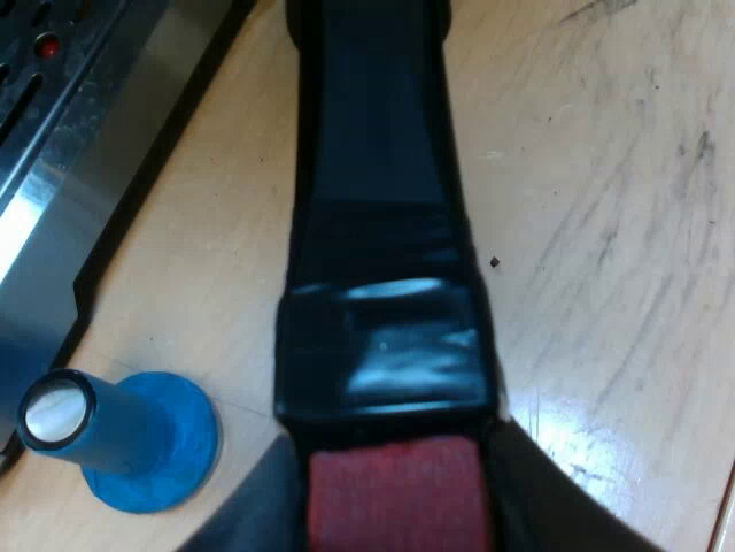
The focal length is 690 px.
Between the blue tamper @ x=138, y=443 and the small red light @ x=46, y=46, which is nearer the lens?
The blue tamper.
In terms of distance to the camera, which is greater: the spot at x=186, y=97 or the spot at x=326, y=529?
The spot at x=186, y=97.
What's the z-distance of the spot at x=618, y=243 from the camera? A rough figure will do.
About 267 mm.
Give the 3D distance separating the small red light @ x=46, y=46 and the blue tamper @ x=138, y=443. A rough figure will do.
About 156 mm.
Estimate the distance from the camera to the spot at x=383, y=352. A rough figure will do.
About 80 mm.
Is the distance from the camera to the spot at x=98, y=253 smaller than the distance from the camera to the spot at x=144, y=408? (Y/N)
N.
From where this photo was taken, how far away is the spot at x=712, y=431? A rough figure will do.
About 240 mm.
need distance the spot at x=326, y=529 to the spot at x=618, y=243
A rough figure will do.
About 217 mm.
